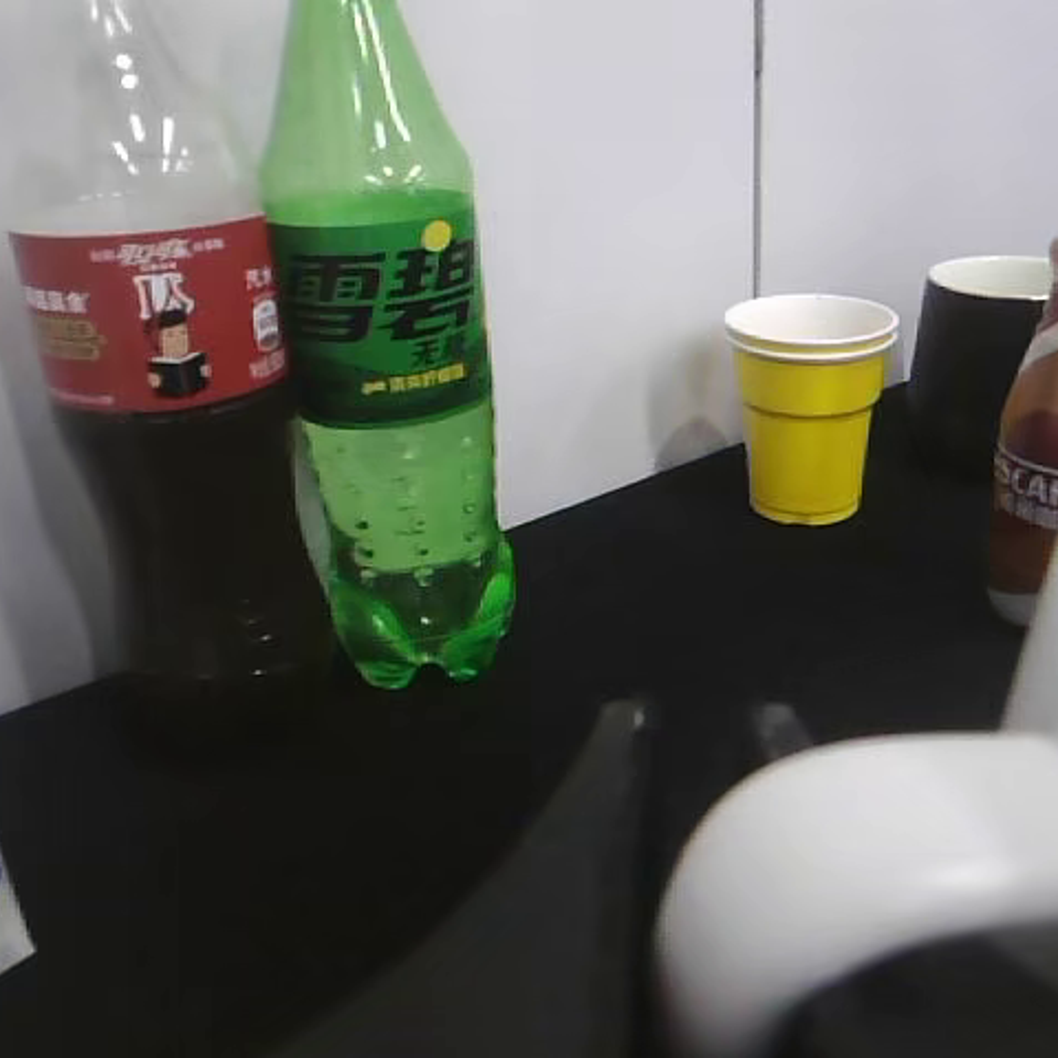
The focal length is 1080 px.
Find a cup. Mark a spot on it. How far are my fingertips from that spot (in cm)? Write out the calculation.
Where the fingertips would meet: pixel (697, 812), depth ≈ 12.0 cm
Cup: pixel (812, 351), depth ≈ 42.2 cm
Forward = object depth − fingertip depth = 42.2 − 12.0 = 30.2 cm
Right of the fingertips ≈ 5.2 cm
Down from the fingertips ≈ -9.0 cm
Distance = √(forward² + right² + down²) = √(30.2² + 5.2² + (-9.0)²) = 31.9 cm
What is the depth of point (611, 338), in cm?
47.3
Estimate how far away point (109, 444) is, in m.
0.284
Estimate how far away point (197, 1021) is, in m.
0.239
